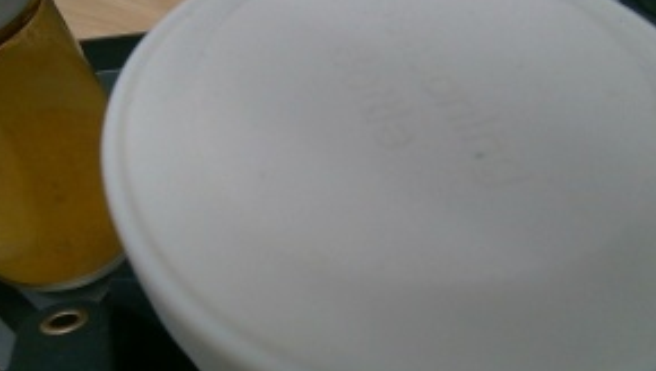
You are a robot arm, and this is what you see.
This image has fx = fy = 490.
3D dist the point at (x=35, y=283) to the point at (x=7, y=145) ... 6.2 cm
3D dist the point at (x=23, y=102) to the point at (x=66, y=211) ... 4.1 cm
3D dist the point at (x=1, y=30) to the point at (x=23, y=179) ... 4.6 cm
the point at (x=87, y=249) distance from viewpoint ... 17.3 cm
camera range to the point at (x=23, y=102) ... 13.5 cm
